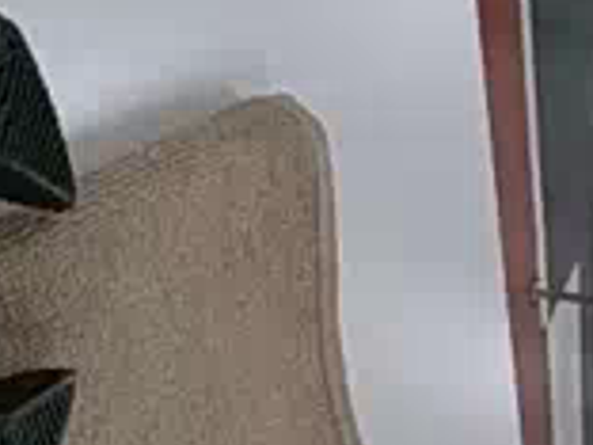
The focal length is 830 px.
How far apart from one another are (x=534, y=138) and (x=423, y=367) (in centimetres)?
301.2

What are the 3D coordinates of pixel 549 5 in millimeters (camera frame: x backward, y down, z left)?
(-3334, -873, -1027)

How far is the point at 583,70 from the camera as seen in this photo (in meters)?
3.89

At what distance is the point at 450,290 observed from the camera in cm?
49.7

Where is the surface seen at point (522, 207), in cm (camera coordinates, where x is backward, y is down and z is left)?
(-328.8, -6.0, -91.8)

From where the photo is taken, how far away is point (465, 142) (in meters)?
0.49

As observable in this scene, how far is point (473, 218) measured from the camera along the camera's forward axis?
1.677 feet

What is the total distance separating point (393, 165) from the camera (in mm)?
419

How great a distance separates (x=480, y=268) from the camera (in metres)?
0.54

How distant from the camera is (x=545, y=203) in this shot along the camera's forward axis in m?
3.58

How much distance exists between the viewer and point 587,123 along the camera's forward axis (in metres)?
4.09

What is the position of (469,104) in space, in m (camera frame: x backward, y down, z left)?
(-0.484, -0.069, -0.102)

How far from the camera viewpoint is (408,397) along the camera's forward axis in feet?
1.53
